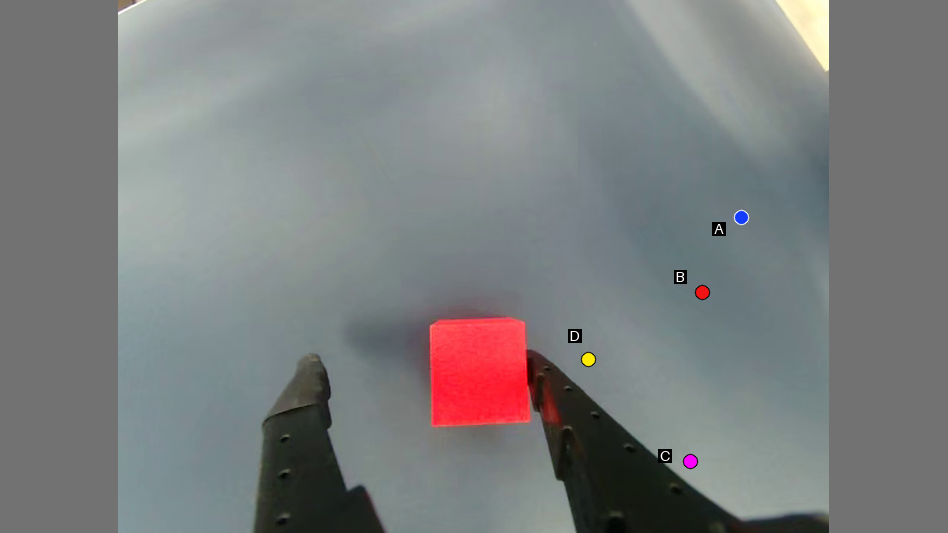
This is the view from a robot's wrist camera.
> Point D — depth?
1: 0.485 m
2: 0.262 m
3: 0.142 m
3
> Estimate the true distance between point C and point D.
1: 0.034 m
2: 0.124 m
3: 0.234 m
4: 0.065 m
4
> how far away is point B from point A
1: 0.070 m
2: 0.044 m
2
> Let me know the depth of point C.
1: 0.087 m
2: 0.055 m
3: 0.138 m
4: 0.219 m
3
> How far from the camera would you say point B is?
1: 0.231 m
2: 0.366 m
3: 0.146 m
3
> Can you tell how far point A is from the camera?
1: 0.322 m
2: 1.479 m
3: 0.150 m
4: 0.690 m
3
